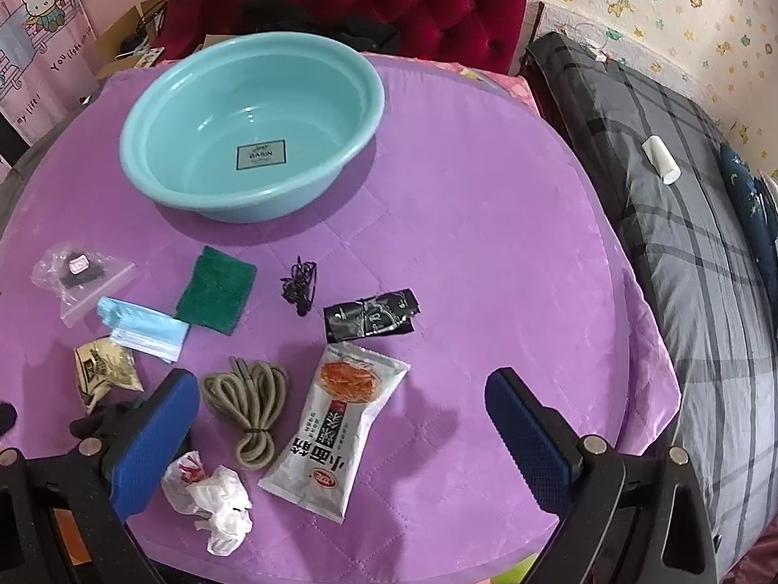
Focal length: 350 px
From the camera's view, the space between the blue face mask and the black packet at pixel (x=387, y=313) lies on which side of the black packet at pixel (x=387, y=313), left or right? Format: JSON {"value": "left"}
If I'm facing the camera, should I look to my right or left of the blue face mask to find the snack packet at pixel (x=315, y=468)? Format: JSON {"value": "left"}
